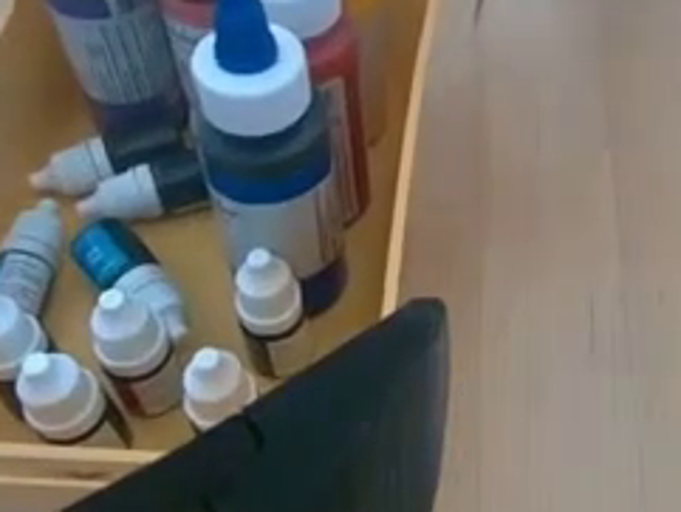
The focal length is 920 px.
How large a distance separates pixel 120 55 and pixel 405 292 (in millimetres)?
115

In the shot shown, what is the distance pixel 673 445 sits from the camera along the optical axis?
10.12 inches

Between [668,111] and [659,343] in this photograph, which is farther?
[668,111]

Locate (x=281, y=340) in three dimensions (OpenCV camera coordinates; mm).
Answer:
(-14, 23, 264)

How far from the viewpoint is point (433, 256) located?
306 mm

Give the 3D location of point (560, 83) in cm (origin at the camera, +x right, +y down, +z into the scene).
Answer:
(8.6, -6.8, 35.1)

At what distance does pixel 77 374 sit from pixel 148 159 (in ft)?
0.334

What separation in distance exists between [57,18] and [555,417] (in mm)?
190

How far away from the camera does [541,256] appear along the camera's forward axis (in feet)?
0.990

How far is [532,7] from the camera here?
37.9 cm

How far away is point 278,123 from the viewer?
0.230 metres

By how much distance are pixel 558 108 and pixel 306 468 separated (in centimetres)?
29.3

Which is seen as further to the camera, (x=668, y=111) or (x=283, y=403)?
(x=668, y=111)

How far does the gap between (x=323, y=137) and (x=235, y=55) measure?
32 millimetres

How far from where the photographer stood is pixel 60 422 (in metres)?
0.244

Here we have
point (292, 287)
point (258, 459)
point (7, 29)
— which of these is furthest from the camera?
point (7, 29)

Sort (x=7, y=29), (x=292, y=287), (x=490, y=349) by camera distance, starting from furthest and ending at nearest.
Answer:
(x=7, y=29)
(x=490, y=349)
(x=292, y=287)

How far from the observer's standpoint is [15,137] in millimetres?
317

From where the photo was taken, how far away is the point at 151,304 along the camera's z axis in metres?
0.281

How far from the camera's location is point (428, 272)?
0.302 metres

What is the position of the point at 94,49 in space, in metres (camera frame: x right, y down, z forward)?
(-0.073, -0.064, 0.304)

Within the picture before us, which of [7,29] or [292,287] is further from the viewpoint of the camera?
[7,29]

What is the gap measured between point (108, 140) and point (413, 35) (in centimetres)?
10.7
